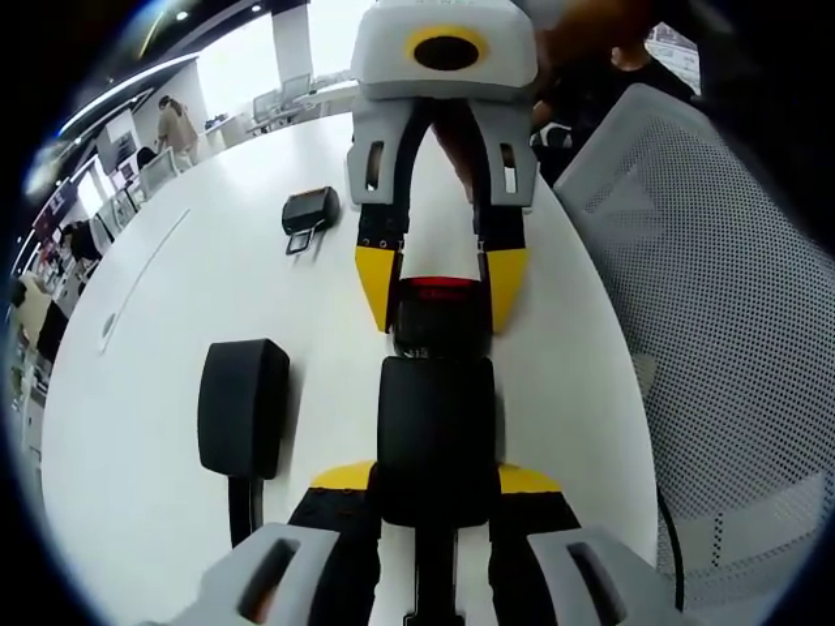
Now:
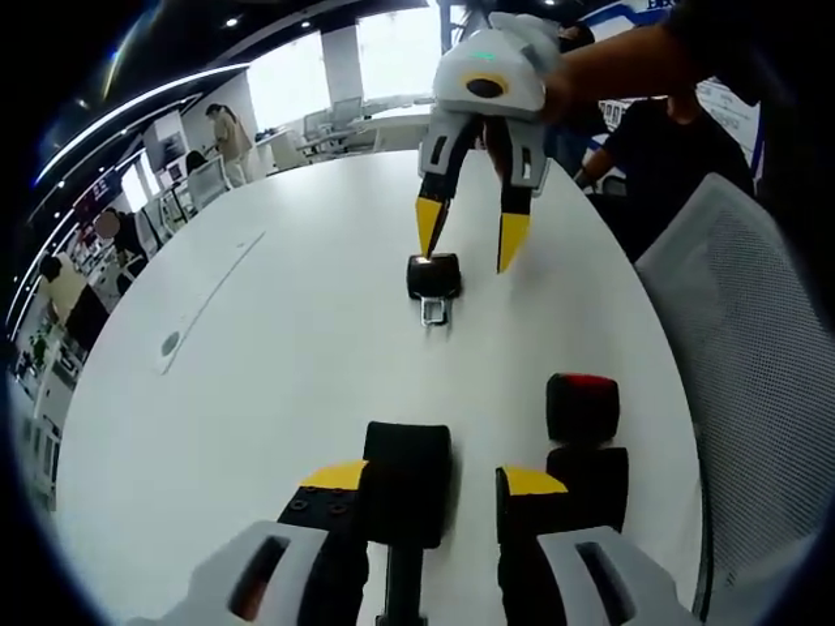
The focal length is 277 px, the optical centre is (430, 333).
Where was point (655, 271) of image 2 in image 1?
[575, 196]
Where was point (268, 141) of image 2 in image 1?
[218, 127]
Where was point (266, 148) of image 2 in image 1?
[217, 134]
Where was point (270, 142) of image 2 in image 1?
[220, 128]
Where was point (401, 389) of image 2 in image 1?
[262, 319]
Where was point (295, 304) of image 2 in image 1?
[198, 262]
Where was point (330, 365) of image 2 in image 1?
[212, 308]
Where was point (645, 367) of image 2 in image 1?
[552, 282]
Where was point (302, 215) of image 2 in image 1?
[222, 187]
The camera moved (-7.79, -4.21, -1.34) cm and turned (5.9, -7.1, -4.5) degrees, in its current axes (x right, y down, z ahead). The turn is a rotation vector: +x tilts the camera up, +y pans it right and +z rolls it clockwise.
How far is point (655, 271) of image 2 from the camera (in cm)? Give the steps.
Same point in image 1: (575, 196)
Lens distortion: too large to triangulate
Estimated depth: about 26.1 cm
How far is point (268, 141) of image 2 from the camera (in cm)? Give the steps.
Same point in image 1: (218, 127)
Lens distortion: too large to triangulate
Estimated depth: about 305.8 cm
